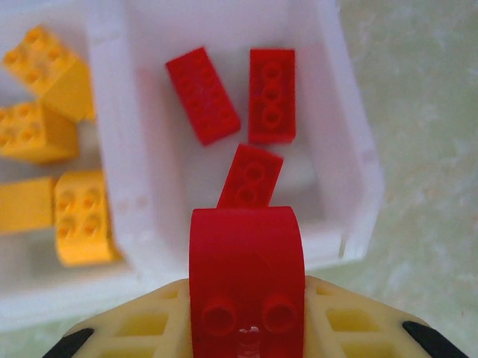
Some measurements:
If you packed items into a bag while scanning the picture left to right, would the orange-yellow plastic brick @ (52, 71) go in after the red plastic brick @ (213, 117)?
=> no
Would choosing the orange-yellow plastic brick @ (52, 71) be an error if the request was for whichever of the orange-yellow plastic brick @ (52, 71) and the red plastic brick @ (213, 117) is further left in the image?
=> no
